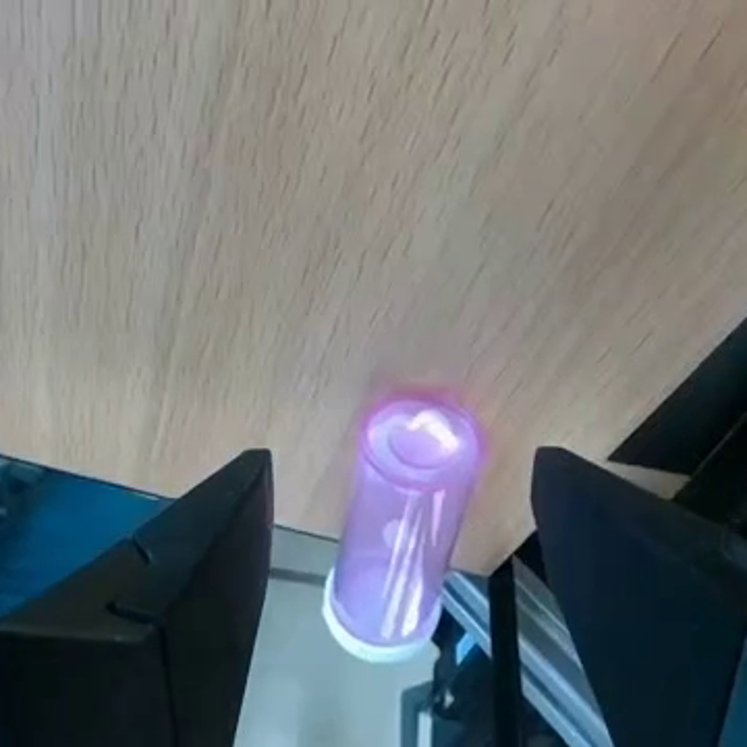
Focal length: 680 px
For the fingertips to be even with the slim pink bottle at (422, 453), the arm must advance 0.7 inches.
